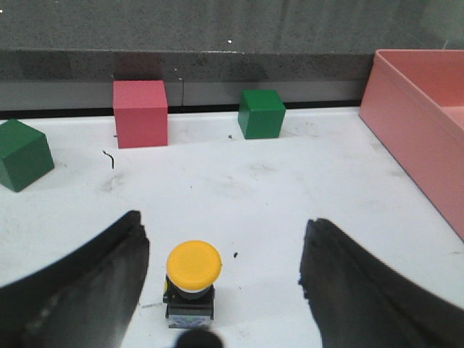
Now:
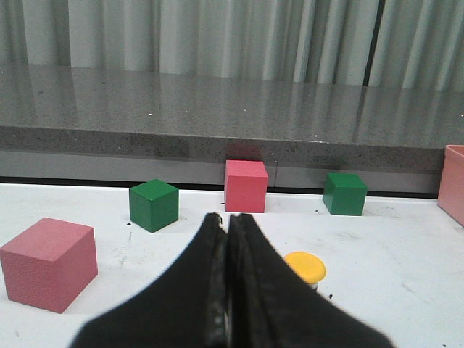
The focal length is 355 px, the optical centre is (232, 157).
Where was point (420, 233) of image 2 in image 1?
[337, 156]
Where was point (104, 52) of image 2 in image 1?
out of view
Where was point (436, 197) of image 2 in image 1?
[360, 106]
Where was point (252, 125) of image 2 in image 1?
[148, 25]
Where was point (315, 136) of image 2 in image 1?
[229, 42]
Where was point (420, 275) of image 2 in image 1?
[332, 212]
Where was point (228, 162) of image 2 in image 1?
[116, 84]
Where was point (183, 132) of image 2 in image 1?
[47, 43]
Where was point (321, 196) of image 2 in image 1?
[236, 115]
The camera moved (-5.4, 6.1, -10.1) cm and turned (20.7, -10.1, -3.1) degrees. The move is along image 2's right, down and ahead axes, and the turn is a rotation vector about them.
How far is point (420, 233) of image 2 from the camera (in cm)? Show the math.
In image 1: (337, 156)
Lens distortion: small
Corrected for the turn = (337, 156) rotated by (-20.7, 10.1, 3.1) degrees = (417, 304)
Disparity in y = 304 − 233 = 71 px
Pixels from centre = 304 − 157 = 147 px
Depth = (focal length × move down − pixels from centre × move ahead) / disparity = (355 × 6.1 − 147 × (-10.1)) / 71 = (2165.5 − (-1484.7)) / 71 = 3650.2 / 71 = 51.4 cm
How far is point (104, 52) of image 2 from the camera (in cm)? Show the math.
In image 1: out of view, so can't triangulate
Depth ≈ 112.8 cm
